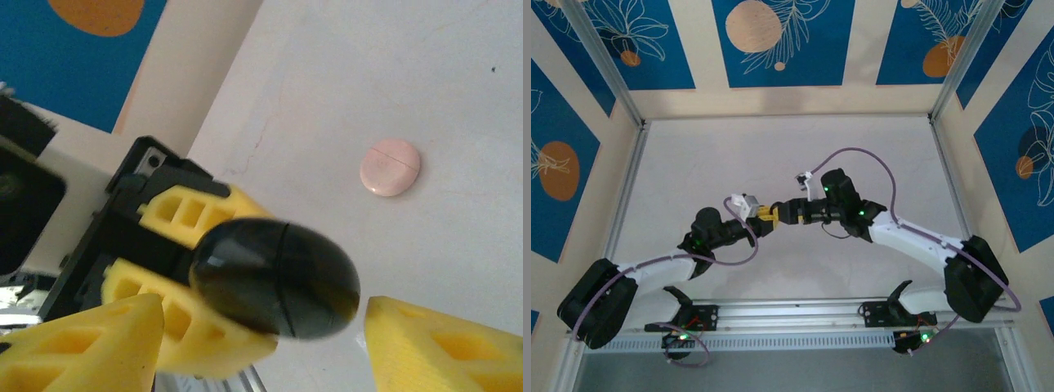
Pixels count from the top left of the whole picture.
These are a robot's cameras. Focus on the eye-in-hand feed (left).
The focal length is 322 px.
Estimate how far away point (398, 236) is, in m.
0.258
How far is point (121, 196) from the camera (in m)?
0.138
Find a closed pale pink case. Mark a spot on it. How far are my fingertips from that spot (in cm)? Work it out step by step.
Where the fingertips would meet: pixel (264, 310), depth ≈ 9.4 cm
Closed pale pink case: pixel (390, 167), depth ≈ 25.9 cm
Ahead = object depth - fingertip depth = 25.9 - 9.4 = 16.5 cm
Right of the fingertips ≈ 10.5 cm
Down from the fingertips ≈ -5.7 cm
Straight-line distance = √(ahead² + right² + down²) = √(16.5² + 10.5² + (-5.7)²) = 20.4 cm
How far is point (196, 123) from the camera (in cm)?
67.3
